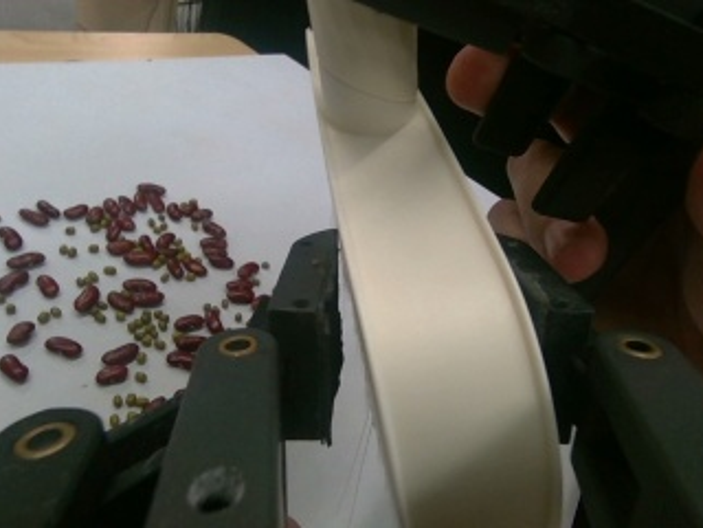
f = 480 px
The distance from the brush at pixel column 442, row 331 to the point at column 34, row 203 is 29cm.
The depth of the point at column 34, row 401 is 20cm.
For the point at column 447, row 269 versus the point at column 34, row 203, the deeper object is the point at column 34, row 203.
When the brush at pixel column 442, row 331 and the point at column 84, row 337 are compared by distance to the camera, the closer is the brush at pixel column 442, row 331.
Looking through the camera, the point at column 614, row 69 is about 8cm away.
Between the point at column 73, row 128 and the point at column 139, row 45, the lens is nearest to the point at column 73, row 128.
